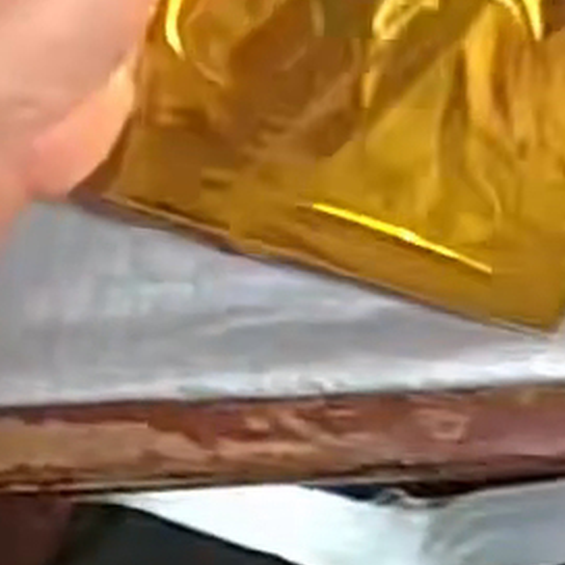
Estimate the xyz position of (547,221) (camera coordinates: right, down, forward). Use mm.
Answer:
(73, -17, 358)

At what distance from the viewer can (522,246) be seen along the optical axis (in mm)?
361

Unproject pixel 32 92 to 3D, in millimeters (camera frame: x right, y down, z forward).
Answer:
(-58, -44, 295)

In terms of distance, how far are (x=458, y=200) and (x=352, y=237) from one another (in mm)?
31

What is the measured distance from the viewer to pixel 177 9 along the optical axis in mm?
342

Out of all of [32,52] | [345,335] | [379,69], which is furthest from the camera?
[345,335]

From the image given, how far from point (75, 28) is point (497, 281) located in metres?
0.14

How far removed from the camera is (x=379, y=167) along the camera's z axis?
0.35 m

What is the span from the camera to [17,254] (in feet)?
1.31

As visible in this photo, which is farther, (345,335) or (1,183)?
(345,335)

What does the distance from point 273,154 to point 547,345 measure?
104 millimetres

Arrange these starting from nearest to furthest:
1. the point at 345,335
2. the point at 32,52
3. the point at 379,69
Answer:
the point at 32,52
the point at 379,69
the point at 345,335

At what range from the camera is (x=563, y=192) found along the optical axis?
0.35m

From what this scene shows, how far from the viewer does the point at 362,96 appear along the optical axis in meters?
0.35

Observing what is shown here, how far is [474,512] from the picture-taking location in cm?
59.6

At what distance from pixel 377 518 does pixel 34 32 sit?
360 mm

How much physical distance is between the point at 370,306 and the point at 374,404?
32 millimetres

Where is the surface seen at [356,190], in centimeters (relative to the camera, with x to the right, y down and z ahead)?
(2.0, -2.6, 35.7)

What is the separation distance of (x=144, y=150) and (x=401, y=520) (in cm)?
29.6

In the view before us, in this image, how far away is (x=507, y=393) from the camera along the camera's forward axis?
1.223 feet

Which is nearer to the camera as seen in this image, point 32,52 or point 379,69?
point 32,52

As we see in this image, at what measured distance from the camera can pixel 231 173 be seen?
35.4 centimetres

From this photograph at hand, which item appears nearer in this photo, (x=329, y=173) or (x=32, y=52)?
(x=32, y=52)
